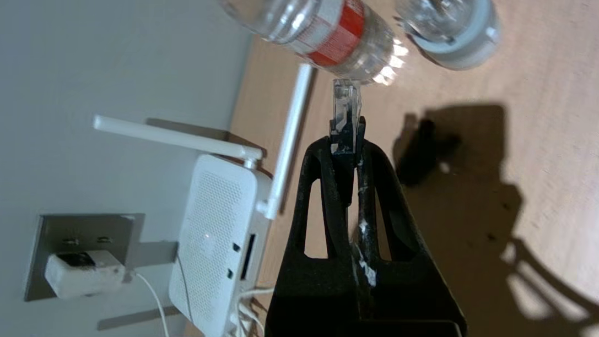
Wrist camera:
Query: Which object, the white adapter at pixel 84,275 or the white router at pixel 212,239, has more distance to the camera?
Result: The white router is the more distant one.
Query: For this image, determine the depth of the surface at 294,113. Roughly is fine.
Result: Roughly 40 centimeters.
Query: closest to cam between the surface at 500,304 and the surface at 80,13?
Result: The surface at 500,304 is closest.
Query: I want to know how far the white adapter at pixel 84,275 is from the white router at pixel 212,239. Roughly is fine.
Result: Close to 14 centimeters.
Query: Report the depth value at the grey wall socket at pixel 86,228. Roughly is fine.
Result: Roughly 39 centimeters.
